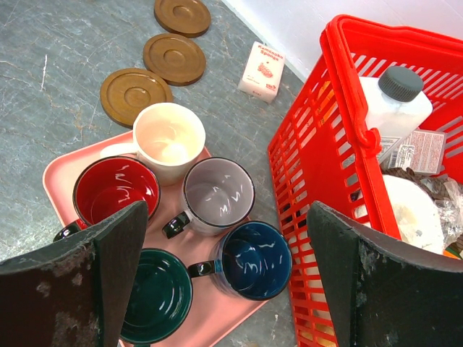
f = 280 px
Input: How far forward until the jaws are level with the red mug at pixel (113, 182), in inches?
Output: 5.3 in
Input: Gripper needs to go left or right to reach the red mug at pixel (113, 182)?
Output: left
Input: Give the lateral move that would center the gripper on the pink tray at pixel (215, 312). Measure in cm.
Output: left by 1.6 cm
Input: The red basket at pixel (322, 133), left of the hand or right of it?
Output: right
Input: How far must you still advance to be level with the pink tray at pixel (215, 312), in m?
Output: 0.013 m
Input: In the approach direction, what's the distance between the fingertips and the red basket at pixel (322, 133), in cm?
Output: 15.3 cm
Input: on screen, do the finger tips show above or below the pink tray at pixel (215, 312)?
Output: above
